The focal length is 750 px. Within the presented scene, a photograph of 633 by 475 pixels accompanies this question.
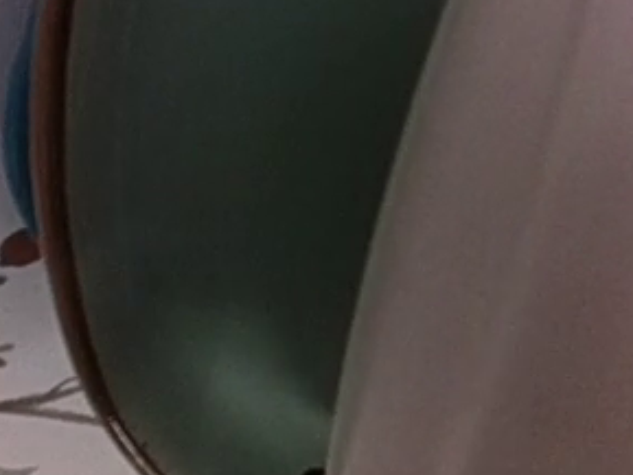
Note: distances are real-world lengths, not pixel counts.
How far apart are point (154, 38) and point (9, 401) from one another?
76 millimetres

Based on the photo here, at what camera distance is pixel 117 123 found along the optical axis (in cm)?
8.2

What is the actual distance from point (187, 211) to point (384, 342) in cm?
3.9

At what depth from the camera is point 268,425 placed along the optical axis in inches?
4.19

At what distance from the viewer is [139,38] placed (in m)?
0.080

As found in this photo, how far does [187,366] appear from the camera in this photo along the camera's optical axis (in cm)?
9.7

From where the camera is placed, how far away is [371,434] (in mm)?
61

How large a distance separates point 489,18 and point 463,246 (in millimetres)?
18

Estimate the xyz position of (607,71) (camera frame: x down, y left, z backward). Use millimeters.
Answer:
(-11, -20, -49)

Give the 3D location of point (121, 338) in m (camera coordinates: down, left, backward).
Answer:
(0.013, 0.024, -0.091)

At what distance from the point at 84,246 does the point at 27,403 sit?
58 millimetres

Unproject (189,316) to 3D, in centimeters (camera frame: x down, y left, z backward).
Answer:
(1.0, 1.6, -9.5)

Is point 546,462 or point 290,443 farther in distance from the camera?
point 290,443

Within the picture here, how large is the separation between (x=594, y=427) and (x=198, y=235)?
0.056m

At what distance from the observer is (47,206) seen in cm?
8.1

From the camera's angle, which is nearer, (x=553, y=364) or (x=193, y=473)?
(x=553, y=364)

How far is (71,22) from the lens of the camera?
7.5cm

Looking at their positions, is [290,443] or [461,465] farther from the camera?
[290,443]

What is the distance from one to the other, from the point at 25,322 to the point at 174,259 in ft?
0.152

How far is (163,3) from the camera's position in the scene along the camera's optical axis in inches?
3.16

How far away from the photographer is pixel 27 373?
12.5cm
